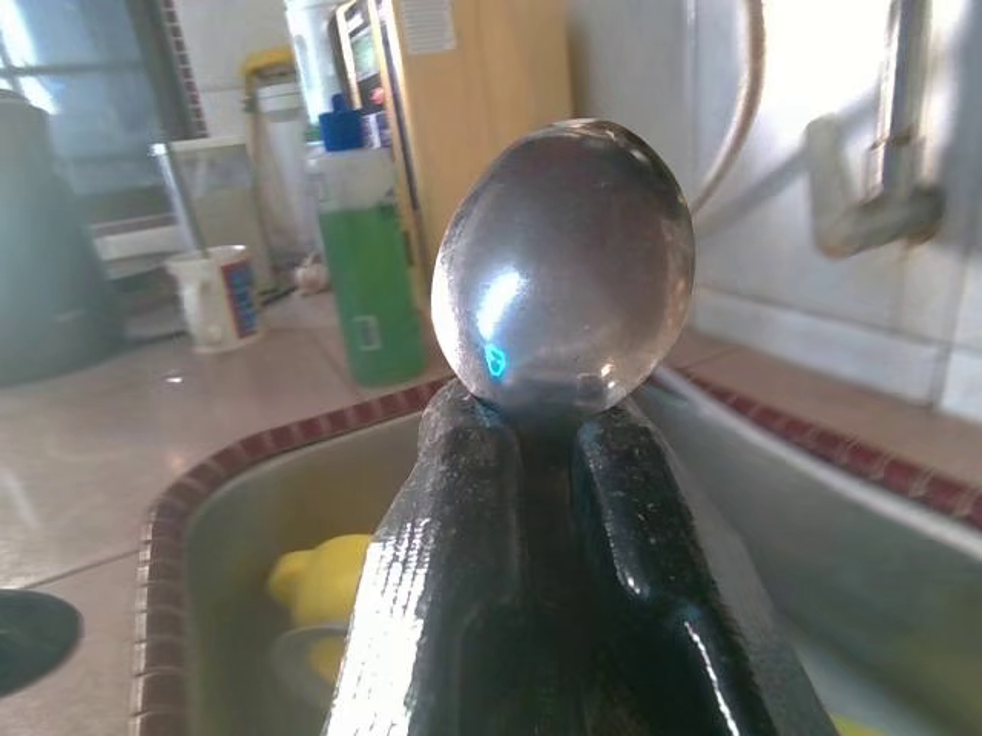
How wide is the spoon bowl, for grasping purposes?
To fit around the spoon bowl, the fingers should spread 3.5 centimetres.
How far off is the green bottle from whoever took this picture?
From the look of it, the green bottle is 43.3 centimetres from the camera.
